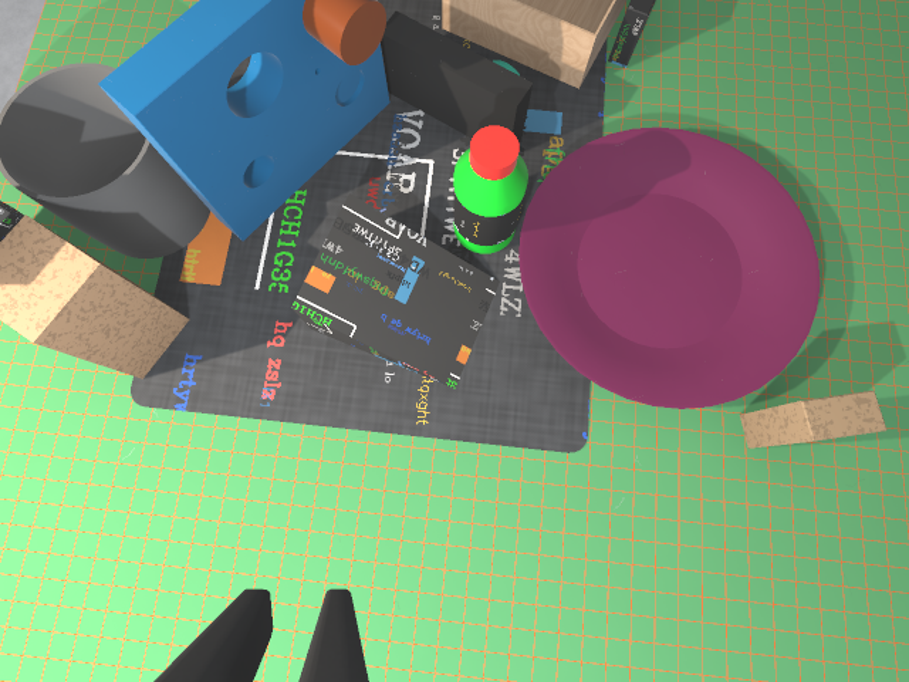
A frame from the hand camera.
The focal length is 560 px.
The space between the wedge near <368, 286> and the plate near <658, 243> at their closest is 2.6 centimeters.
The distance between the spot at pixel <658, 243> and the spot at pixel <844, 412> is 17.4 centimeters.
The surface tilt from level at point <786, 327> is 25 degrees.
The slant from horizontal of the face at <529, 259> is 23 degrees.
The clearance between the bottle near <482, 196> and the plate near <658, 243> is 0.4 centimeters.
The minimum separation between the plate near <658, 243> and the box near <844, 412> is 1.2 centimeters.
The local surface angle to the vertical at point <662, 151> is 65 degrees.
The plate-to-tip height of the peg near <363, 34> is 3.1 centimeters.
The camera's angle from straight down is 14 degrees.
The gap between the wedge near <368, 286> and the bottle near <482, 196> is 1.5 centimeters.
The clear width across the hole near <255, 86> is 4.3 centimeters.
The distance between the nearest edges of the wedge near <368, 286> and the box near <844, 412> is 19.9 centimeters.
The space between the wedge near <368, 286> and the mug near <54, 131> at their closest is 11.2 centimeters.
